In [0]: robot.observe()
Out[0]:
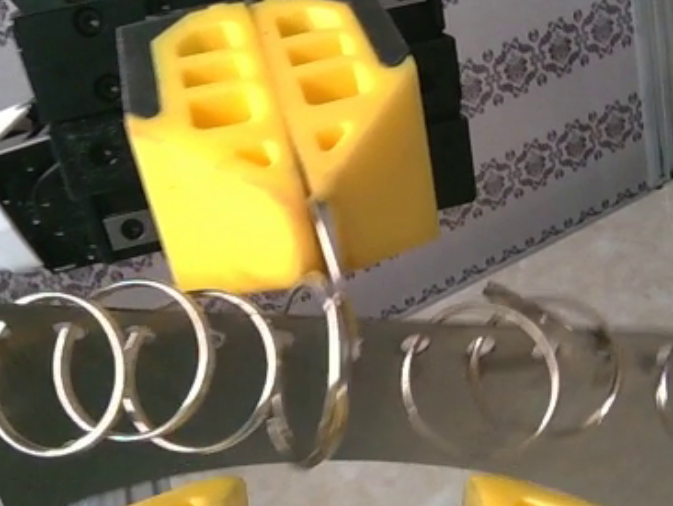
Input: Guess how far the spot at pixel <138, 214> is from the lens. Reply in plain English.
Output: The spot at pixel <138, 214> sits 19.0 centimetres from the camera.
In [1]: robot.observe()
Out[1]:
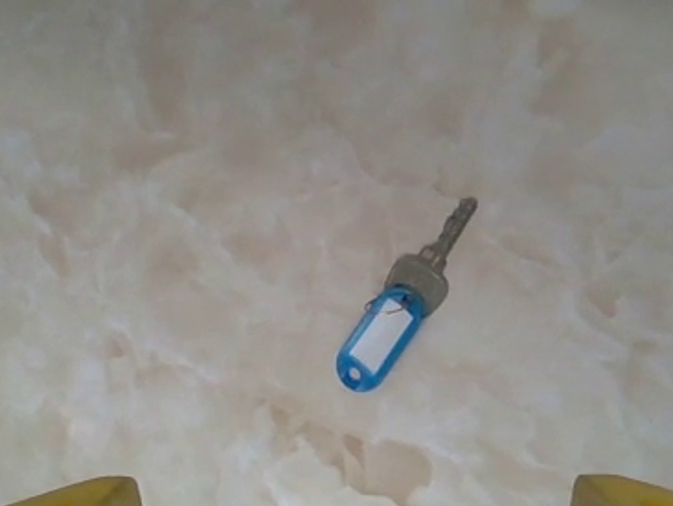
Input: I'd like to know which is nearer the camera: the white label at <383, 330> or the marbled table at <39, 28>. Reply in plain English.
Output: Between the white label at <383, 330> and the marbled table at <39, 28>, the one more in the foreground is the white label.
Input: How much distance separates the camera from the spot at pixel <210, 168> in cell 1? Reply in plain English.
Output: As far as I can tell, the spot at pixel <210, 168> in cell 1 is 34.7 centimetres from the camera.
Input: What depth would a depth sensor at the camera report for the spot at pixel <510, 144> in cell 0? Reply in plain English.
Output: As far as I can tell, the spot at pixel <510, 144> in cell 0 is 87.8 centimetres from the camera.
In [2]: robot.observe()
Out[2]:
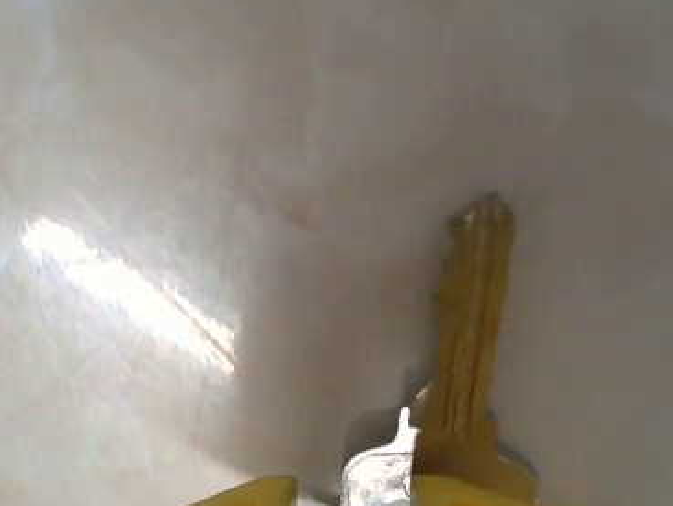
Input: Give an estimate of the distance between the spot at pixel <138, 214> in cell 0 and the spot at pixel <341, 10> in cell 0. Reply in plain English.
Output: A string stretched from the spot at pixel <138, 214> in cell 0 to the spot at pixel <341, 10> in cell 0 would measure 8.1 centimetres.
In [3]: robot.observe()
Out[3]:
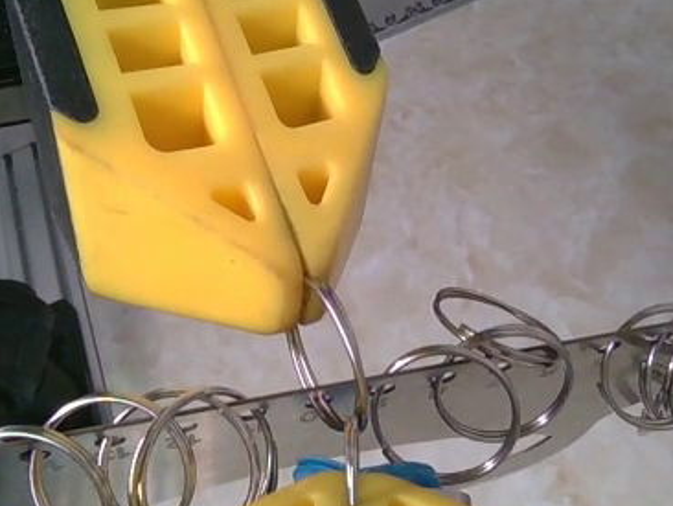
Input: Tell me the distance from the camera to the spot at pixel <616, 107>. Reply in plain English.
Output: Seen from the camera, the spot at pixel <616, 107> lies at a depth of 63.9 centimetres.
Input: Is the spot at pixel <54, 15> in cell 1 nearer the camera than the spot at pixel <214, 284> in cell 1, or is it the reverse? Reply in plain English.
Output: Of the spot at pixel <54, 15> in cell 1 and the spot at pixel <214, 284> in cell 1, the shallower in depth is the spot at pixel <214, 284> in cell 1.
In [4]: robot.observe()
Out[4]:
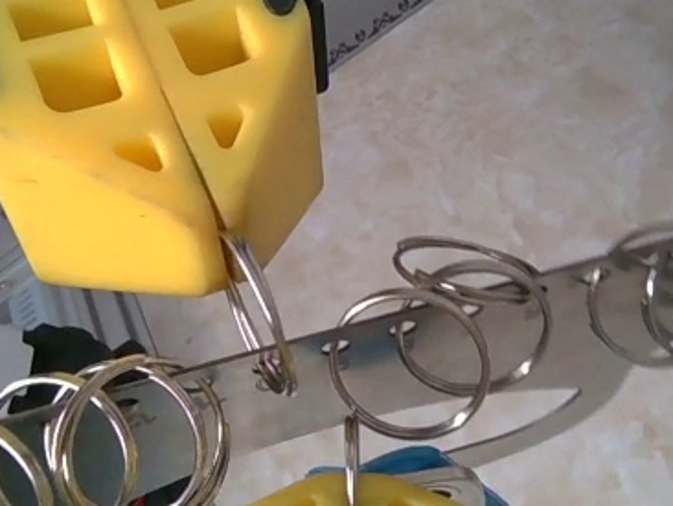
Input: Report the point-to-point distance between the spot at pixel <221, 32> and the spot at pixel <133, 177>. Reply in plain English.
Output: In the real scene, the spot at pixel <221, 32> and the spot at pixel <133, 177> are separated by 2.8 centimetres, point to point.
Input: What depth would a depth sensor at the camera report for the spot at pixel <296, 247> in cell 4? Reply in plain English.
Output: The estimated depth of the spot at pixel <296, 247> in cell 4 from the camera is 63.4 centimetres.
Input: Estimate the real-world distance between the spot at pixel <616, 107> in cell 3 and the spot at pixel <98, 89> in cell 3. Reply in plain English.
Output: Measured point to point, the spot at pixel <616, 107> in cell 3 and the spot at pixel <98, 89> in cell 3 are 62.0 centimetres apart.
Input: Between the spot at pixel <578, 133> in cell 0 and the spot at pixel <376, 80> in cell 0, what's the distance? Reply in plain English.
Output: Going straight from the spot at pixel <578, 133> in cell 0 to the spot at pixel <376, 80> in cell 0 covers 84.1 centimetres.
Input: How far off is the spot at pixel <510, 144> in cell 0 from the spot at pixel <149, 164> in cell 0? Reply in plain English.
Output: Measured in 3D, the distance from the spot at pixel <149, 164> in cell 0 to the spot at pixel <510, 144> in cell 0 is 80.7 centimetres.
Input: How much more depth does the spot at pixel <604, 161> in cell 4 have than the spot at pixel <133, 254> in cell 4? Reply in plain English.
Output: Seen from the camera, the spot at pixel <604, 161> in cell 4 lies further off than the spot at pixel <133, 254> in cell 4 by about 45.6 centimetres.
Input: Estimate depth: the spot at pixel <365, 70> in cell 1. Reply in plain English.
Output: The distance between the lens and the spot at pixel <365, 70> in cell 1 is 31.9 centimetres.
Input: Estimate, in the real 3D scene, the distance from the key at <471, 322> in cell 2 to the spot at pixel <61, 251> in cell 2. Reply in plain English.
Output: The actual distance between the key at <471, 322> in cell 2 and the spot at pixel <61, 251> in cell 2 is close to 5.2 centimetres.
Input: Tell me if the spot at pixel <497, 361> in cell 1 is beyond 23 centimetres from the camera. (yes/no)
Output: Yes
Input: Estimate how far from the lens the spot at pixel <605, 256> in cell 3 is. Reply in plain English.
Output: The spot at pixel <605, 256> in cell 3 appears at a camera distance of 55.9 centimetres.
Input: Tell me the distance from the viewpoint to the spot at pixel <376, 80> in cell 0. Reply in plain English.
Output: The depth of the spot at pixel <376, 80> in cell 0 is 12.3 centimetres.
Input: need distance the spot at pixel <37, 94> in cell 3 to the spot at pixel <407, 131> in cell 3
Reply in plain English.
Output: The vector from the spot at pixel <37, 94> in cell 3 to the spot at pixel <407, 131> in cell 3 has a length of 58.4 centimetres.
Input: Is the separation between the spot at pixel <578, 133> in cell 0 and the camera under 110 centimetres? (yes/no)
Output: Yes
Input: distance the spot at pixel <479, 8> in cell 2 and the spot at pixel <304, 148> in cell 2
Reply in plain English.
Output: The distance separating the spot at pixel <479, 8> in cell 2 and the spot at pixel <304, 148> in cell 2 is roughly 2.4 centimetres.
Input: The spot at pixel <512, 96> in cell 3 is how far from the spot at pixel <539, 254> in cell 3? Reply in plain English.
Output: Measured point to point, the spot at pixel <539, 254> in cell 3 and the spot at pixel <512, 96> in cell 3 are 17.8 centimetres apart.
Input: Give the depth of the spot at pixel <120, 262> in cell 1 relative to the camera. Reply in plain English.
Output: The spot at pixel <120, 262> in cell 1 has a depth from the camera of 36.3 centimetres.
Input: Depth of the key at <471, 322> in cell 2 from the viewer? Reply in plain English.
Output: From the lens, the key at <471, 322> in cell 2 is about 8.6 centimetres away.
